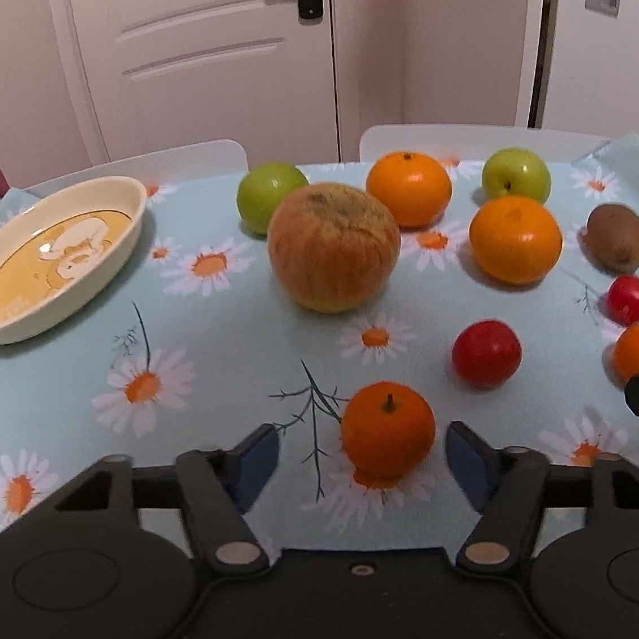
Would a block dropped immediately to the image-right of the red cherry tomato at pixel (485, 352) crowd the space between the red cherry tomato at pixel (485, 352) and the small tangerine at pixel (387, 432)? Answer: no
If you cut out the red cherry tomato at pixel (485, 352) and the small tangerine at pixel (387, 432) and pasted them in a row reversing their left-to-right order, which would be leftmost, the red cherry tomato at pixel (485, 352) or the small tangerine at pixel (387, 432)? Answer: the red cherry tomato
